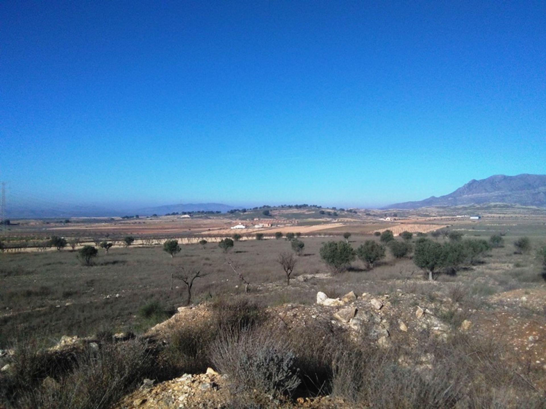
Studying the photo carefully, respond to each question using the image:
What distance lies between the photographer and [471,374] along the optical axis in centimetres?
571

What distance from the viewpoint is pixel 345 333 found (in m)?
8.30

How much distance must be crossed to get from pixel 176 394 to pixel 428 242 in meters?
32.4

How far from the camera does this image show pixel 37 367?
516 cm

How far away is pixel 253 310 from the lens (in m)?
8.97

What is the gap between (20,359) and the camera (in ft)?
16.5

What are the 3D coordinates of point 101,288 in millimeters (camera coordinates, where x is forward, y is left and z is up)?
(24625, 13326, -6558)

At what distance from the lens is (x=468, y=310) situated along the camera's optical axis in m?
10.7

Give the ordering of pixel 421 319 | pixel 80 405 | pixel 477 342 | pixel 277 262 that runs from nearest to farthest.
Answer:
pixel 80 405, pixel 477 342, pixel 421 319, pixel 277 262

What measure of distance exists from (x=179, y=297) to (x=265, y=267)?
1404 centimetres

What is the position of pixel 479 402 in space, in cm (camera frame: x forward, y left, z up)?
(377, -245, -235)

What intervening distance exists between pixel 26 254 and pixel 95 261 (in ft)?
48.3

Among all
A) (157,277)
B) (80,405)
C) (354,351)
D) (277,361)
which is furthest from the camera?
(157,277)

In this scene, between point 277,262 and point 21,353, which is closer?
point 21,353

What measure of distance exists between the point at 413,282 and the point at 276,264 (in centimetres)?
2033

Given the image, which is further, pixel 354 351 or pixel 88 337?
pixel 88 337

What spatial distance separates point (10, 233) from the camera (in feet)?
243

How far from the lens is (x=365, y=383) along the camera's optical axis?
4406 millimetres

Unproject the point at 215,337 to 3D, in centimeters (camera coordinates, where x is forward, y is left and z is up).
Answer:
(688, 125, -289)

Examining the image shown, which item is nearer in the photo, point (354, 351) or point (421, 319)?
point (354, 351)

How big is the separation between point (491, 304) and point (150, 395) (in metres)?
12.5

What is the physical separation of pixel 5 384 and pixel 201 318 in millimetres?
4272

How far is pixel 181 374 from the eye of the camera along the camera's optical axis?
5.39 metres
